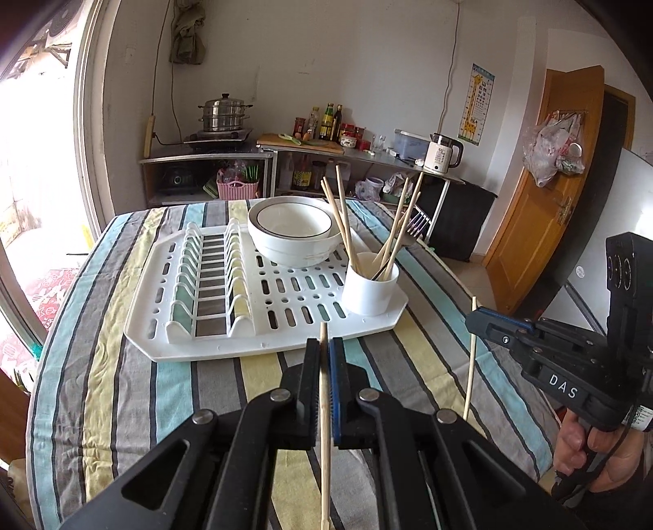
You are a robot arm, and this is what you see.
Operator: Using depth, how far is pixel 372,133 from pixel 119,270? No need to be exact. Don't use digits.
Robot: five feet
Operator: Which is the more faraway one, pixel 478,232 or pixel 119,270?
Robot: pixel 478,232
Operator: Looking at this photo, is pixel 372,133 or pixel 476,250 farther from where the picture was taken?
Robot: pixel 476,250
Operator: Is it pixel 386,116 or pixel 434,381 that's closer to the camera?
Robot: pixel 434,381
